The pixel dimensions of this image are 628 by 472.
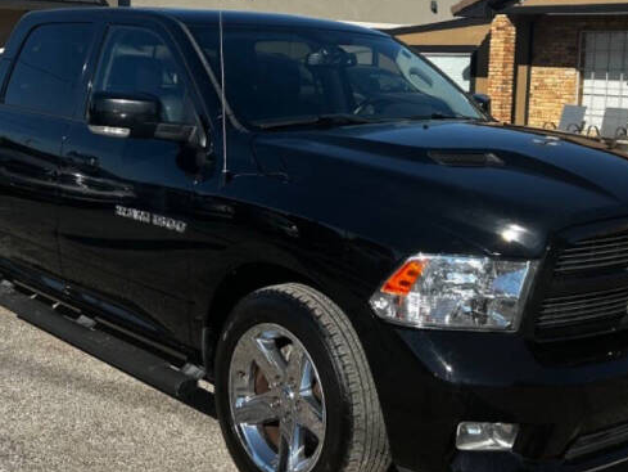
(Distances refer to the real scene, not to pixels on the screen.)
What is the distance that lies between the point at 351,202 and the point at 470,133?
1.04 meters

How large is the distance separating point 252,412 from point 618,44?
16.7m

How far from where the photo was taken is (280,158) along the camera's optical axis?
3689 mm

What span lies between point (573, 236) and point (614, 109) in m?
15.9

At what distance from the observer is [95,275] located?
15.1 ft

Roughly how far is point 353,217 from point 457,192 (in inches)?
14.3

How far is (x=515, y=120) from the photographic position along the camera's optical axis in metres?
19.8

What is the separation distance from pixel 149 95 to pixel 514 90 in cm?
1623

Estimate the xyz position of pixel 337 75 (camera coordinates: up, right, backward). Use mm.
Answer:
(757, 109, -4582)

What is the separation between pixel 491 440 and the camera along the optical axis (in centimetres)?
313

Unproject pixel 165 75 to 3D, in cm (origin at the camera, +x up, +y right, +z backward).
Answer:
(72, -67, -440)

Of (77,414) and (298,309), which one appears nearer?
(298,309)

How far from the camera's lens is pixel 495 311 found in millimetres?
3136

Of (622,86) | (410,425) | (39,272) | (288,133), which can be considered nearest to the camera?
(410,425)

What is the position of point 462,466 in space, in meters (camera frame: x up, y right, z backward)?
(-0.72, 0.47, -3.13)

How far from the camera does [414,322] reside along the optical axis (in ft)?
10.3

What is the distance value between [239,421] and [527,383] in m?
1.22

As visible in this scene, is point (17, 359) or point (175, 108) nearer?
point (175, 108)

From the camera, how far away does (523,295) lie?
3126mm

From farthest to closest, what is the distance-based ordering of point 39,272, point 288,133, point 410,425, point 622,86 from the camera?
point 622,86, point 39,272, point 288,133, point 410,425

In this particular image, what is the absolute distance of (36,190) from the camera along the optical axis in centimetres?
493

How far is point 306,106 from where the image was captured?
4278mm

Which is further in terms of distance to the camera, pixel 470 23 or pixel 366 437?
pixel 470 23
